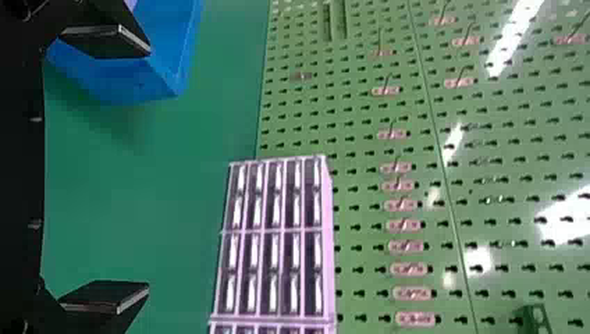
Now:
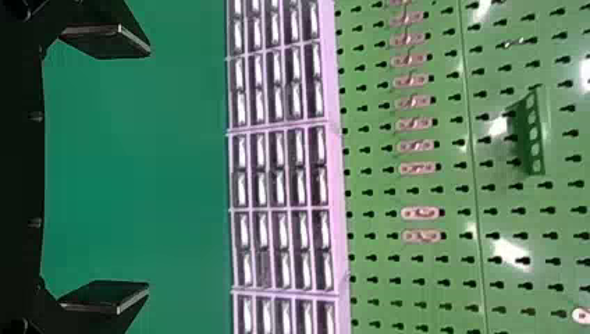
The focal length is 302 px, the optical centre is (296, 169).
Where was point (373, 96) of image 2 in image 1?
[371, 281]
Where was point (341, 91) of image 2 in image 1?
[337, 270]
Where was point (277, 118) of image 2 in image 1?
[270, 311]
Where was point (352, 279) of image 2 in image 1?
out of view
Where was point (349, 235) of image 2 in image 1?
out of view
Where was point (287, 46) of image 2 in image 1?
[287, 230]
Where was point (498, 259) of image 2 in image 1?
out of view
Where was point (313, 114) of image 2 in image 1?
[311, 312]
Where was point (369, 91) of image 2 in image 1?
[366, 274]
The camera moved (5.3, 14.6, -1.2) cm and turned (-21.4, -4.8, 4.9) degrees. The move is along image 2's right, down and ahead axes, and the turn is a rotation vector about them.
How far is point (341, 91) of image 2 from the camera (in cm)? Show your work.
Match in image 1: (337, 270)
Lens distortion: small
Without the rotation = (337, 270) rotated by (21.4, 4.8, -4.9) degrees = (364, 150)
Shift in y = 150 − 91 = 59 px
Pixels from centre = 150 − 169 = -19 px
Depth = (focal length × move down − pixels from centre × move ahead) / shift = (302 × 14.6 − (-19) × (-1.2)) / 59 = (4409.2 − 22.8) / 59 = 4386.4 / 59 = 74.3 cm
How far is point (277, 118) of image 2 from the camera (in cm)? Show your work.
Match in image 1: (270, 311)
Lens distortion: small
Without the rotation = (270, 311) rotated by (21.4, 4.8, -4.9) degrees = (303, 189)
Shift in y = 189 − 118 = 71 px
Pixels from centre = 189 − 169 = 20 px
Depth = (focal length × move down − pixels from centre × move ahead) / shift = (302 × 14.6 − 20 × (-1.2)) / 71 = (4409.2 − (-24)) / 71 = 4433.2 / 71 = 62.4 cm
